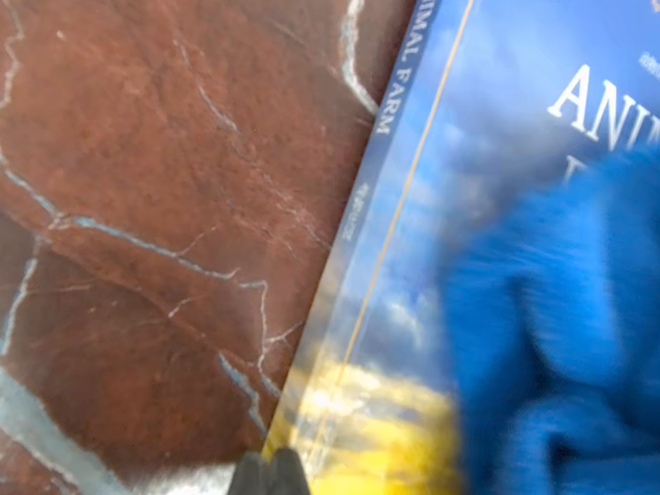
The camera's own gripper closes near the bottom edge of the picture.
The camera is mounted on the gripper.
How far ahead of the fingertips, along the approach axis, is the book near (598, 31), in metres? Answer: 0.057 m
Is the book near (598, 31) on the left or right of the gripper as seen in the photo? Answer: right
